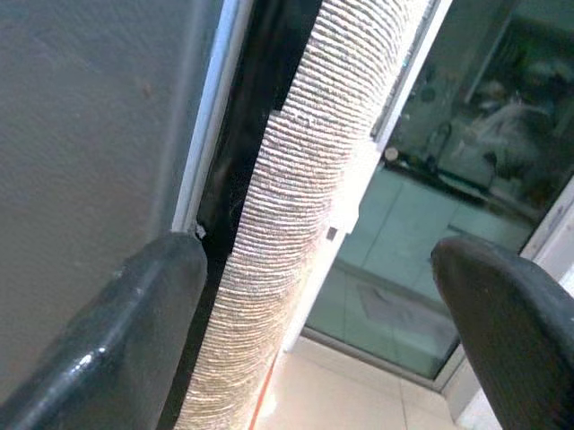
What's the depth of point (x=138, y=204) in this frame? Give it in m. 0.114
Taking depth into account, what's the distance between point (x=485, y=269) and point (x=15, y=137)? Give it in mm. 131
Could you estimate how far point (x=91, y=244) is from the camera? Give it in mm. 120
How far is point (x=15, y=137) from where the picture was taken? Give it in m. 0.107
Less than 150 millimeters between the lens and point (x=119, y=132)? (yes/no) yes
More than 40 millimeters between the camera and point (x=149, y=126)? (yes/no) yes
